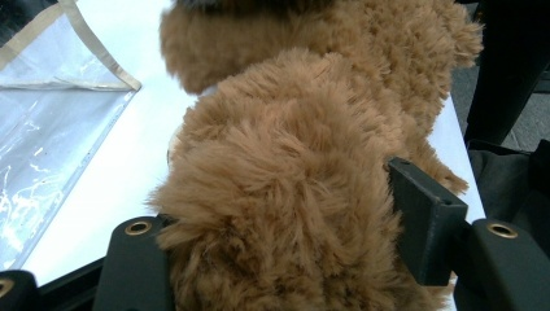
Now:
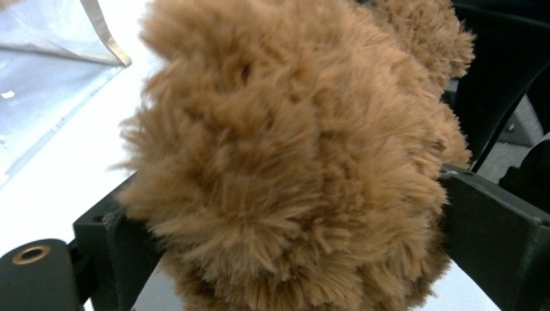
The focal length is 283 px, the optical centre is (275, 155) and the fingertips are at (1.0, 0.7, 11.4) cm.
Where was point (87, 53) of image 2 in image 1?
[101, 85]
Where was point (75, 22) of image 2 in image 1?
[83, 60]
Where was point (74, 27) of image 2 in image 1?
[83, 64]
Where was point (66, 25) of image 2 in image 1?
[74, 63]
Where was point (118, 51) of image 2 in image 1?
[128, 78]
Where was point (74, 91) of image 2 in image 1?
[95, 123]
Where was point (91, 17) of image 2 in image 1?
[97, 54]
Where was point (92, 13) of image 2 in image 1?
[97, 51]
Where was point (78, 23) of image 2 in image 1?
[86, 60]
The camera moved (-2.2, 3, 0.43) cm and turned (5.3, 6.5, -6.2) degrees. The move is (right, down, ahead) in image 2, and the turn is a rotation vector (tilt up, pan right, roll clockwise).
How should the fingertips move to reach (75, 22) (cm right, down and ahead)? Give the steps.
In image 1: (83, 60)
Lens distortion: small
Corrected for the turn = (83, 60) rotated by (-5.3, -6.5, 6.2) degrees = (50, 59)
Disparity in y = 59 - 22 = 37 px
Pixels from centre = 59 - 155 = -96 px
Depth = (focal length * move down - pixels from centre * move ahead) / disparity = (283 * 3 - (-96) * 0.43) / 37 = (849 - (-41.28)) / 37 = 890.28 / 37 = 24.1 cm
Right of the camera ≈ -17.2 cm
Down from the camera ≈ -11.5 cm
From the fingertips = (right, down, depth) - fingertips = (-17.2, -11.5, 24.1) - (1.0, 0.7, 11.4) = (-18.2, -12.2, 12.7) cm
If I closed now, would that point be between the fingertips? no
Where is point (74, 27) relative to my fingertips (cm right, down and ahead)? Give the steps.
In image 1: (83, 64)
Lens distortion: small
Corrected for the turn = (83, 64) rotated by (-5.3, -6.5, 6.2) degrees = (50, 63)
Disparity in y = 63 - 27 = 36 px
Pixels from centre = 63 - 155 = -92 px
Depth = (focal length * move down - pixels from centre * move ahead) / disparity = (283 * 3 - (-92) * 0.43) / 36 = (849 - (-39.56)) / 36 = 888.56 / 36 = 24.7 cm
Right of the camera ≈ -17.7 cm
Down from the camera ≈ -11.3 cm
From the fingertips = (right, down, depth) - fingertips = (-17.7, -11.3, 24.7) - (1.0, 0.7, 11.4) = (-18.7, -12.0, 13.3) cm
If I closed now, would that point be between the fingertips? no
